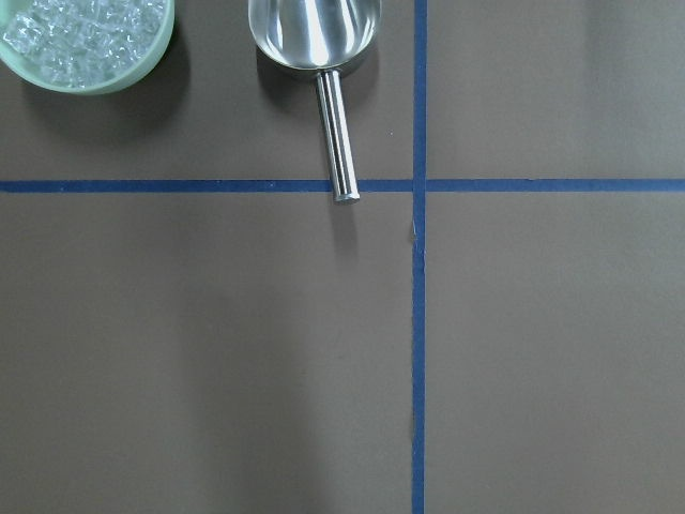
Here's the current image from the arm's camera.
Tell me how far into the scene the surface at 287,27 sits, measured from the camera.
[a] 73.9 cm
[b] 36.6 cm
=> b
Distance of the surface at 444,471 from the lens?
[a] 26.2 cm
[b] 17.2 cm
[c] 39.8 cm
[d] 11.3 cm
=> c
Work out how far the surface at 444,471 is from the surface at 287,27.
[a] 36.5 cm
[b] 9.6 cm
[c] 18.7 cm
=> a
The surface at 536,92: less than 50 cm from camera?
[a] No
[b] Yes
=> b
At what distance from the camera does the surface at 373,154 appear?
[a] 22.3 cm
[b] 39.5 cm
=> b
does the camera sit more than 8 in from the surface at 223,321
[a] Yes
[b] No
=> a
